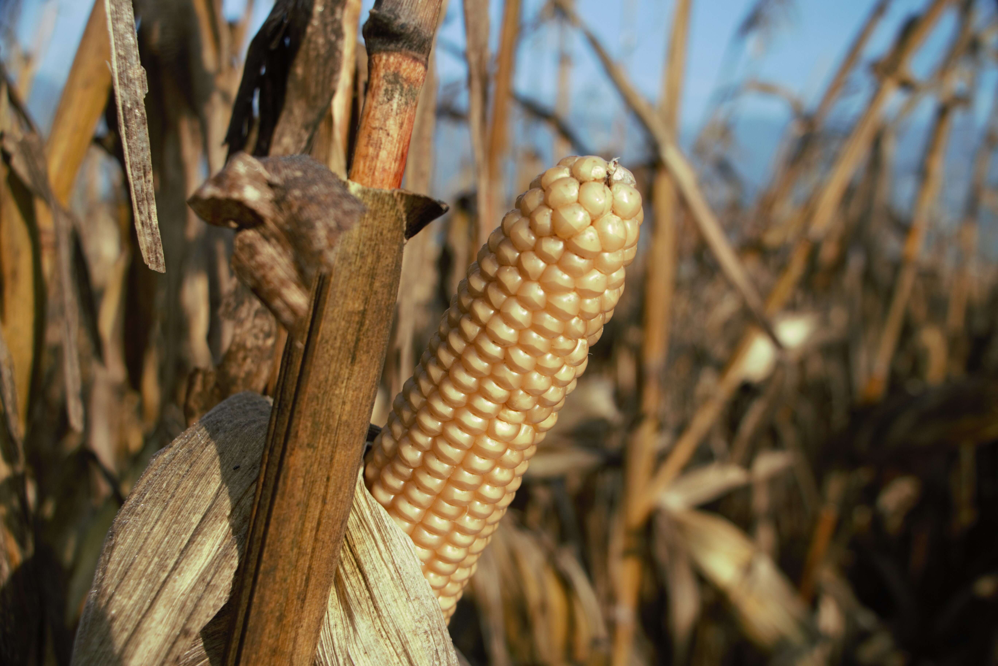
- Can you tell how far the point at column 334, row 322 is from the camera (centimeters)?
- 28.6 cm
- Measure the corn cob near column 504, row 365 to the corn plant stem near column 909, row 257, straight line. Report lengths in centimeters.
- 72.0 cm
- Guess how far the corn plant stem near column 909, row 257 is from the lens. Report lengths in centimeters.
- 87.5 cm
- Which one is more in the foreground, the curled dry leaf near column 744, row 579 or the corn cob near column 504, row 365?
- the corn cob
